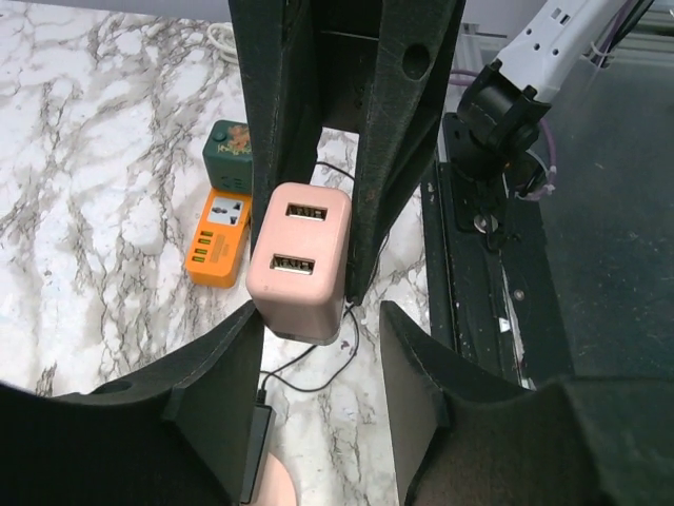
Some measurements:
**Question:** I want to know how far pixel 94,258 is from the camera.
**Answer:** Roughly 0.454m.

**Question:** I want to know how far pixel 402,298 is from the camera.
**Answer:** Roughly 0.465m.

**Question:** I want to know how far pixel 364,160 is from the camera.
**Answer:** Roughly 0.132m.

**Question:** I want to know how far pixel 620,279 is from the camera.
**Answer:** Roughly 0.500m.

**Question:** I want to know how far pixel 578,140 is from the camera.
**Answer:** Roughly 0.605m.

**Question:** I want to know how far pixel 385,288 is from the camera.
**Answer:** Roughly 0.469m.

